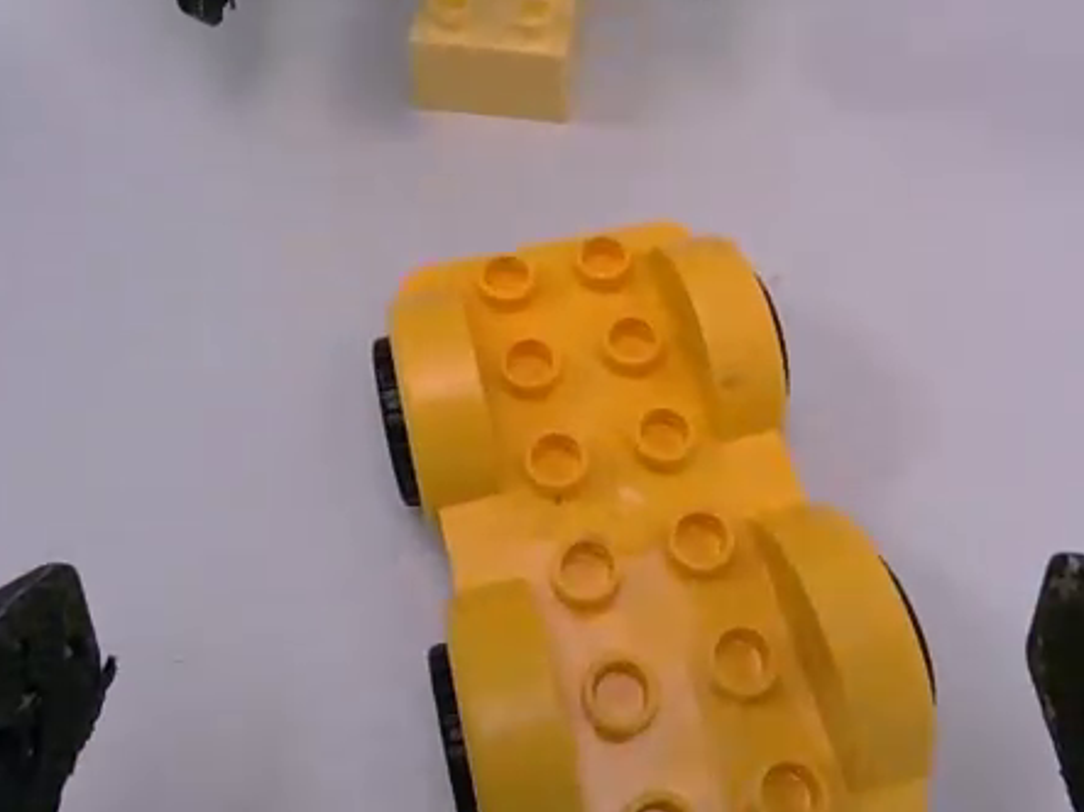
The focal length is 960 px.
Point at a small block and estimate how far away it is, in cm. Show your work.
Position in the image: (500, 30)
Edges: (413, 18), (576, 34)
Apparent span = √((576 − 413)² + (34 − 18)²) = 164 px
True span ≈ 3.3 cm
Distance = focal length × true span / apparent span = 960 × 3.3 / 164 = 19.3 cm
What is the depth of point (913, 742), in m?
0.113
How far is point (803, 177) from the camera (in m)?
0.198
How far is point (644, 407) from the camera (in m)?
0.143
